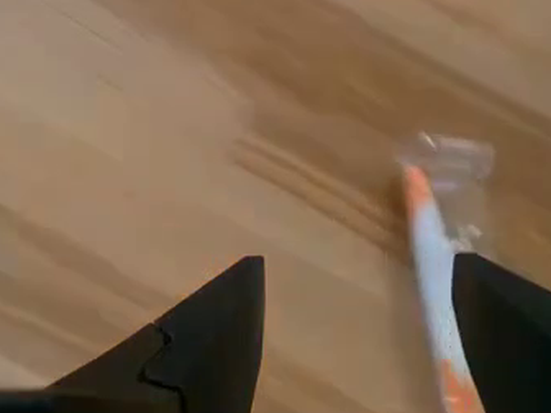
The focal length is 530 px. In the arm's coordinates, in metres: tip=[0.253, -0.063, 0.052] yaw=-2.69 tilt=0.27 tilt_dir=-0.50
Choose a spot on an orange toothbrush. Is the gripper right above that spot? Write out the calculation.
Orange toothbrush: pixel (433, 281)
Where the gripper would land: (381, 211)
Error right in the picture ~ 0.018 m
Error up in the picture ~ -0.022 m
Picture right, in the arm's axes = (cos(yaw), sin(yaw)) = (cos(-2.69), sin(-2.69)) = (-0.900, -0.436)
Picture up, in the arm's axes = (-sin(yaw), cos(yaw)) = (0.436, -0.900)
Move = error right * picture right + error up * picture up = 0.018 * (-0.900, -0.436) + (-0.022) * (0.436, -0.900) = (-0.026, 0.012) m
Goal = tip + move = (0.253, -0.063) + (-0.026, 0.012) = (0.227, -0.051) m
Length of the move = sqrt((-0.026)**2 + 0.012**2) = 0.029 m
Lined up (within 0.02 m)? 0.029 >= 0.02, so no
